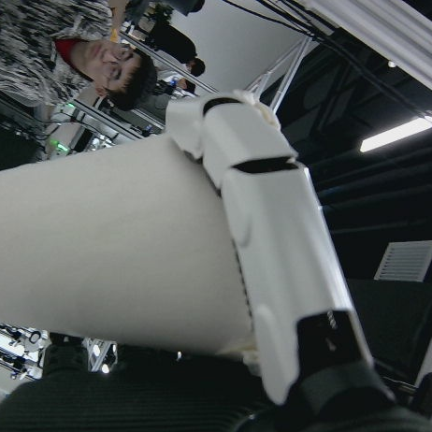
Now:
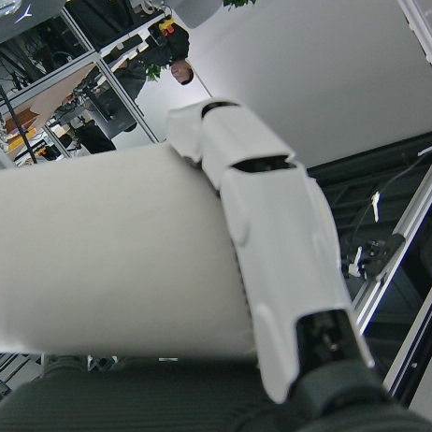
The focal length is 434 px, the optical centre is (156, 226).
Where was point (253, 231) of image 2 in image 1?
moved
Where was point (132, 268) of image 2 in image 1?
moved
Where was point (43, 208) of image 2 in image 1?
moved
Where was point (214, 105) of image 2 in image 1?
on the gripper
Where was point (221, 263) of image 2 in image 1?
moved
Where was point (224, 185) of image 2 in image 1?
moved
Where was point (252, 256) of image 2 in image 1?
moved
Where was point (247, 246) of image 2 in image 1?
moved
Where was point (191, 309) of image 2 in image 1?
moved
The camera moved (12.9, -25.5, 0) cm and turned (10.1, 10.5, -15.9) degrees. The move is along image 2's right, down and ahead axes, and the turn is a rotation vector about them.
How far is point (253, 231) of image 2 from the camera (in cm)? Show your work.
Match in image 1: it moved, so can't triangulate
Estimated depth ≈ 9.4 cm
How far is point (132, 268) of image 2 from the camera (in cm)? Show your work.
Match in image 1: it moved, so can't triangulate
Estimated depth ≈ 11.3 cm
